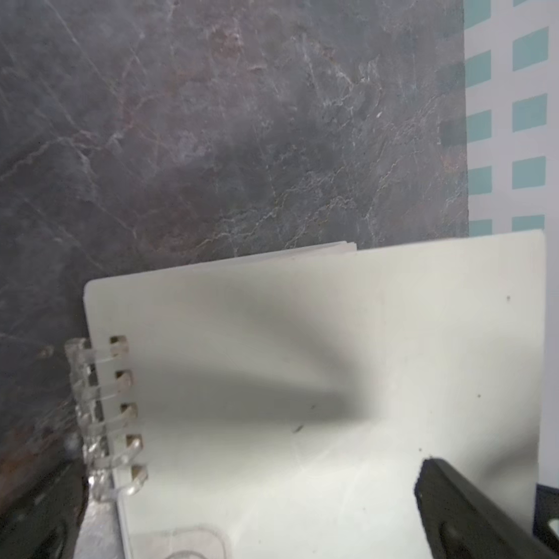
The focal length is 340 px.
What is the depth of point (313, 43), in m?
0.171
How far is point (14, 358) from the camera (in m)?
0.090
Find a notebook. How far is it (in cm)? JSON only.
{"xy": [273, 381], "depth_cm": 10.9}
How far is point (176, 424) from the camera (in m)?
0.105
